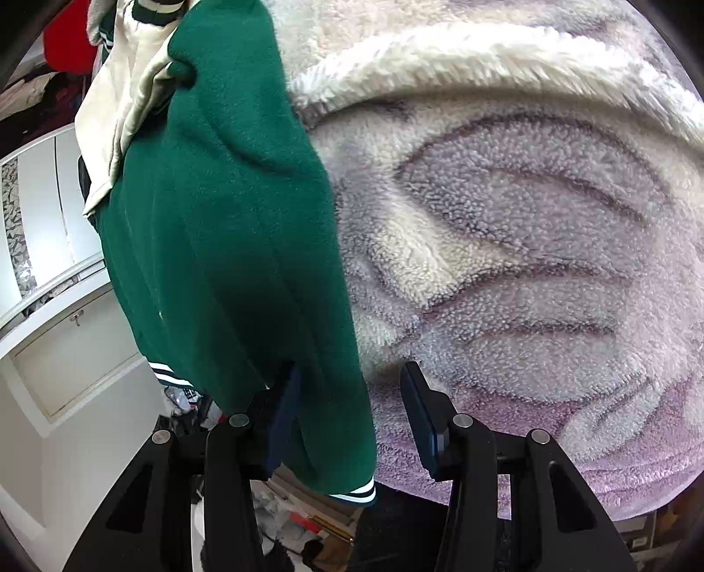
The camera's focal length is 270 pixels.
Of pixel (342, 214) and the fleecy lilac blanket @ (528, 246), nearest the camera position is the fleecy lilac blanket @ (528, 246).
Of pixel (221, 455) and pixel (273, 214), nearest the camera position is pixel (221, 455).
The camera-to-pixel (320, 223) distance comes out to 3.9 in.
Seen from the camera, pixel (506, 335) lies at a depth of 3.8 in.
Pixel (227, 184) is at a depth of 3.8 in.
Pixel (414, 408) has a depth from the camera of 3.7 in.
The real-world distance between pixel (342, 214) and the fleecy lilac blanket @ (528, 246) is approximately 3.0 in.
